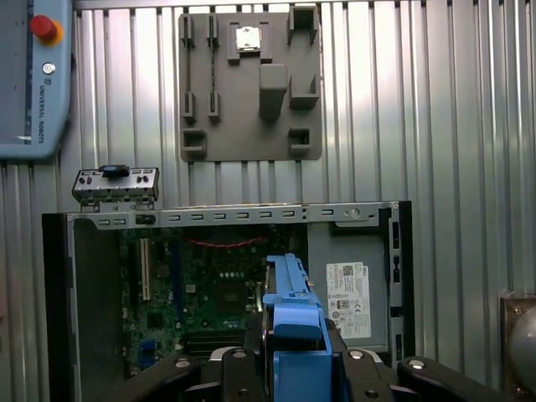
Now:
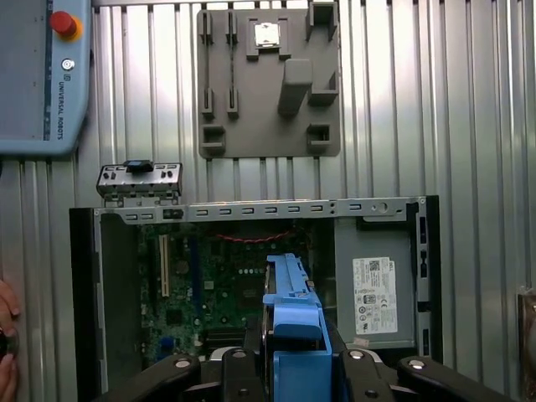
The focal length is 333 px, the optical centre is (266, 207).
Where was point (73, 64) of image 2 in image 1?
[53, 67]
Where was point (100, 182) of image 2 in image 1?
[76, 187]
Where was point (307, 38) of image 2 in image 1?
[289, 41]
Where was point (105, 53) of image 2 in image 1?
[88, 56]
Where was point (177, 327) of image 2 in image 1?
[159, 331]
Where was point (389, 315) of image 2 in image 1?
[363, 320]
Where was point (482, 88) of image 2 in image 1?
[465, 91]
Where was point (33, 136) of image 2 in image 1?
[14, 139]
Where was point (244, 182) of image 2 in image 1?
[226, 185]
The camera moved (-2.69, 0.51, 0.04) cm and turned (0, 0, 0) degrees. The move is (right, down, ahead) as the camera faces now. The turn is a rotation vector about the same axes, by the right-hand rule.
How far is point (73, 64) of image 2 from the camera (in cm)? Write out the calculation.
In image 1: (53, 67)
Lens distortion: small
Corrected for the turn = (53, 67) rotated by (0, 0, 0) degrees = (53, 67)
Parallax in x = 53 - 73 = -20 px
Pixels from centre = 53 - 266 = -213 px
Depth = (focal length · move right - pixels from centre · move ahead) / parallax = (333 · (-2.69) - (-213) · 0.04) / (-20) = (-895.77 - (-8.52)) / (-20) = -887.25 / (-20) = 44.4 cm
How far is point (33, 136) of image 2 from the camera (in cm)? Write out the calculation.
In image 1: (14, 139)
Lens distortion: small
Corrected for the turn = (14, 139) rotated by (0, 0, 0) degrees = (14, 139)
Parallax in x = 14 - 33 = -19 px
Pixels from centre = 14 - 266 = -252 px
Depth = (focal length · move right - pixels from centre · move ahead) / parallax = (333 · (-2.69) - (-252) · 0.04) / (-19) = (-895.77 - (-10.08)) / (-19) = -885.69 / (-19) = 46.6 cm
